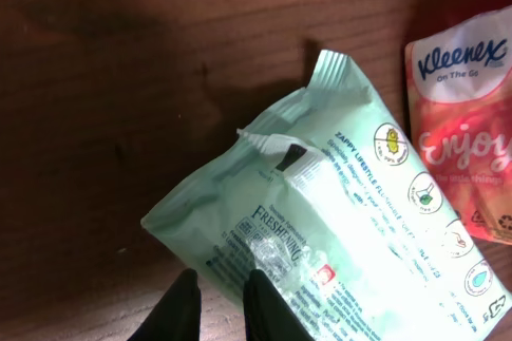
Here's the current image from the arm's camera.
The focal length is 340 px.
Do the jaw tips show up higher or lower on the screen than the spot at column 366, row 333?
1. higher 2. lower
1
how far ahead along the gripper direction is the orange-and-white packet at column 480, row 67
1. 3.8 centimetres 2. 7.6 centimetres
1
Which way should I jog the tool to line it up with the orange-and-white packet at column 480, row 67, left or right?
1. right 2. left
1
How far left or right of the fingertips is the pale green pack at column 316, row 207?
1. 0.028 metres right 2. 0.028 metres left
1
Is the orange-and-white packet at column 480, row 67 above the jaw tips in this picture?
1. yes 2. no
1
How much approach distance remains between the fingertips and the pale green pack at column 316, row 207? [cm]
1.1 centimetres
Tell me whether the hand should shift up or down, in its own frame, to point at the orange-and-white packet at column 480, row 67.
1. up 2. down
1
